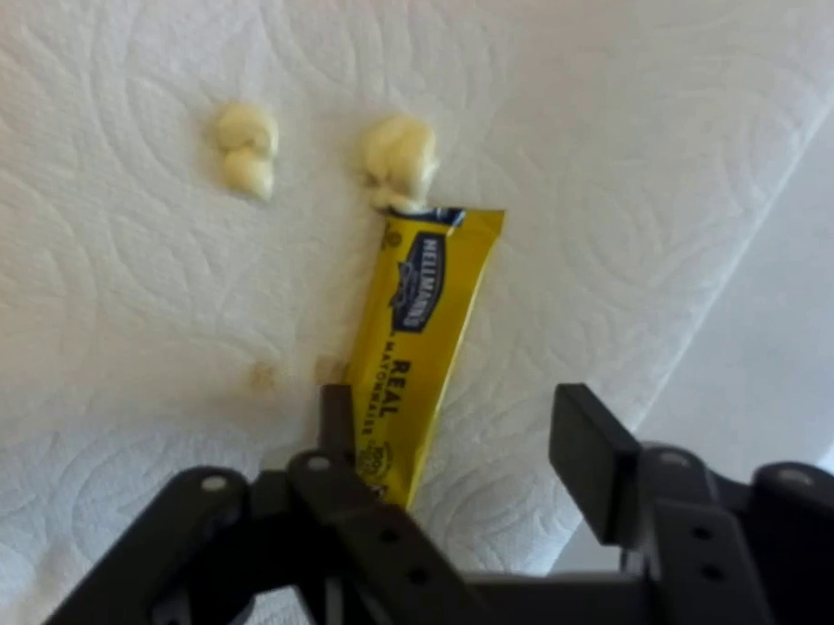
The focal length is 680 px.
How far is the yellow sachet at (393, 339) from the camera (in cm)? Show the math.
True size ≈ 2.4 cm
Edge pixels: (359, 328), (454, 359)
Apparent size = √((454 − 359)² + (359 − 328)²) = 100 px
Depth = focal length × true size / apparent size = 680 × 2.4 / 100 = 16.3 cm
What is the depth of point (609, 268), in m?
0.152
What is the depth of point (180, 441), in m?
0.165
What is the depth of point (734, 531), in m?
0.096
